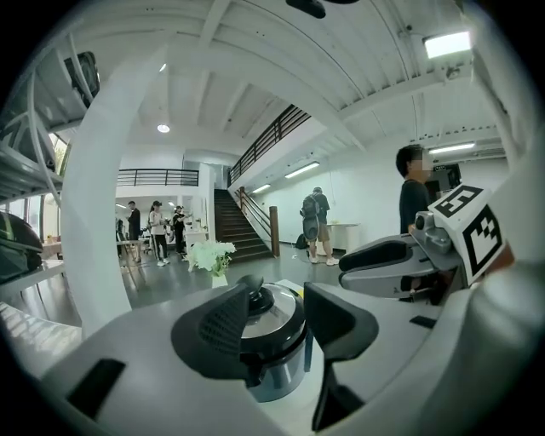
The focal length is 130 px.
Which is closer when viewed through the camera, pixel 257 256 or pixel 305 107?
pixel 305 107

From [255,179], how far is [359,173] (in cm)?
322.8

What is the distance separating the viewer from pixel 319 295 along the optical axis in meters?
0.079

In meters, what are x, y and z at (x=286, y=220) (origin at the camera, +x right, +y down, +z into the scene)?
(0.431, 0.018, 4.742)

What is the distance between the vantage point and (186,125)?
4994 millimetres

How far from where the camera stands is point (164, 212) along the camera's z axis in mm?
4912

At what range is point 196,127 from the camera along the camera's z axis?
5.288m

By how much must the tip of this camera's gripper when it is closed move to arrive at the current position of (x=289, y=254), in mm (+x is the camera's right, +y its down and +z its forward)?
(392, 845, 3243)

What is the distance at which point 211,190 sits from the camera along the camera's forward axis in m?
2.418

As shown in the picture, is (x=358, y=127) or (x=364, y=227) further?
(x=364, y=227)

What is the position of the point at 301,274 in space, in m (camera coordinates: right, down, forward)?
(0.458, 0.922, 2.074)

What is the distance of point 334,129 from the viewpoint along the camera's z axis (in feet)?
5.950

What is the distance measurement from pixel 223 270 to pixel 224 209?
4584 mm

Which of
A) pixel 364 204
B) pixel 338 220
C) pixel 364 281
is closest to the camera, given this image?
pixel 364 281

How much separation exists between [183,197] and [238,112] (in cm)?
482.3

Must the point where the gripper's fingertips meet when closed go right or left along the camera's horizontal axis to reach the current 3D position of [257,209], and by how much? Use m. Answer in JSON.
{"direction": "left", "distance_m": 0.554}

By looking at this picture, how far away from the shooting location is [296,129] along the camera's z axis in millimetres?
2319

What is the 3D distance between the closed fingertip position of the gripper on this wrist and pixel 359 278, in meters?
0.085

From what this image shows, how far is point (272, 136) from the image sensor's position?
3295mm

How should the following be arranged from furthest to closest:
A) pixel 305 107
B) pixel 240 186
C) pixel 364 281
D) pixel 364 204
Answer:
pixel 240 186, pixel 364 204, pixel 305 107, pixel 364 281

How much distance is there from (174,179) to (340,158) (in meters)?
6.909

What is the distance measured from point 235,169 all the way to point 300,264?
525.2 centimetres

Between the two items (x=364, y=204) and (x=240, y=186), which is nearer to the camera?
(x=364, y=204)

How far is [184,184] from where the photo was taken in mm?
5493

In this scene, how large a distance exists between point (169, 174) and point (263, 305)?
23.861 feet

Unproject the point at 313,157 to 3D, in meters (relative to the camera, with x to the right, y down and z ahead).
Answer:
(1.078, -1.764, 3.286)

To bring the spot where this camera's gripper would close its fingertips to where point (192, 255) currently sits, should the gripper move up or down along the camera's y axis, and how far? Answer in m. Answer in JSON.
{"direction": "down", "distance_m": 0.067}
